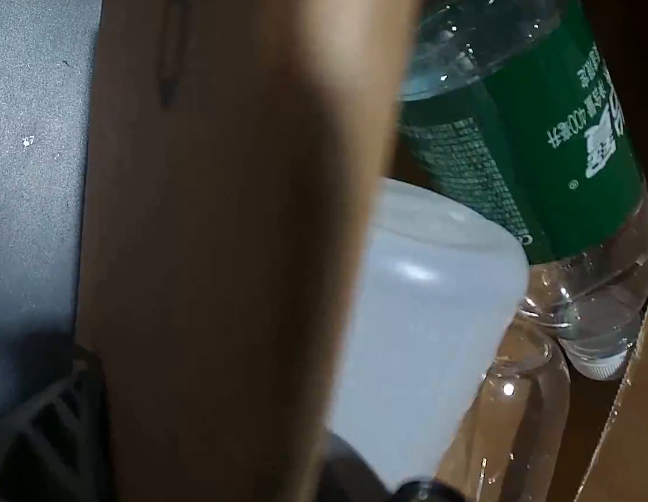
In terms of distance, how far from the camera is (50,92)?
255mm

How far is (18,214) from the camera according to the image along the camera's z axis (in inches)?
9.89

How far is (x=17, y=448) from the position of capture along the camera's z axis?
0.070 metres

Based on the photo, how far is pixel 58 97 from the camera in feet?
0.844

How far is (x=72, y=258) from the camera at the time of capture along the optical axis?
268 mm
